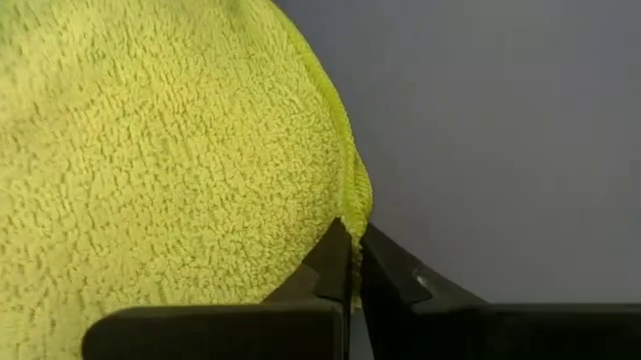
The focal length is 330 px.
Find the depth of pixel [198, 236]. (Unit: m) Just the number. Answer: 0.107
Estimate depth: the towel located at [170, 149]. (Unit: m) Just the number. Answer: 0.110
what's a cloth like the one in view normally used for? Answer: wiping, cleaning or drying things
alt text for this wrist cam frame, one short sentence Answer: A black gripper at the edge of a fuzzy yellow cloth on a plain grey surface.
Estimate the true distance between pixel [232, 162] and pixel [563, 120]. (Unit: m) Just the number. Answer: 0.115
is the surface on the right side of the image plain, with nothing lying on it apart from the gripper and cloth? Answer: Yes, it's bare
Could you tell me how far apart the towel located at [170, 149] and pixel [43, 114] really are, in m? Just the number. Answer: 0.042
